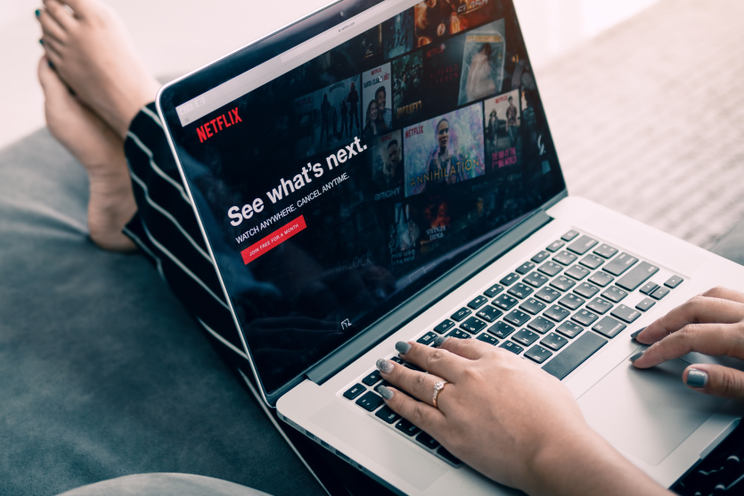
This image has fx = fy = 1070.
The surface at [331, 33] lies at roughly 78.0 centimeters from the camera.
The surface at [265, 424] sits 85.9 centimeters from the camera.
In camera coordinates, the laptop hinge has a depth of 83.6 centimeters.
